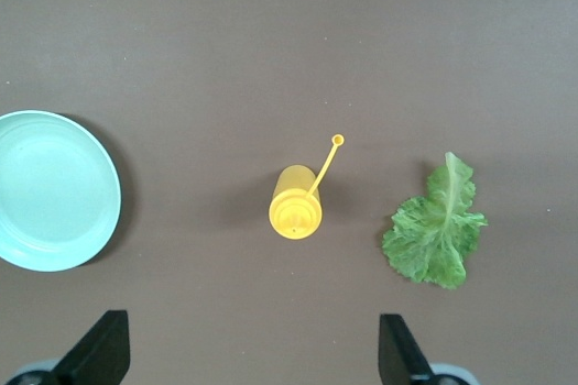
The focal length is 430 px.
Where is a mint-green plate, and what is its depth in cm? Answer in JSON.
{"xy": [39, 190], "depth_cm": 52.8}
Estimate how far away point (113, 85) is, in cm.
50.9
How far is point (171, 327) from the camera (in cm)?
56.0
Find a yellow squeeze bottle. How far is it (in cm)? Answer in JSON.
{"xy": [296, 213], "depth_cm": 37.2}
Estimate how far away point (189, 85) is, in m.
0.507
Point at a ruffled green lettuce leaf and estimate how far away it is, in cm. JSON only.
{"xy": [437, 233], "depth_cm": 50.7}
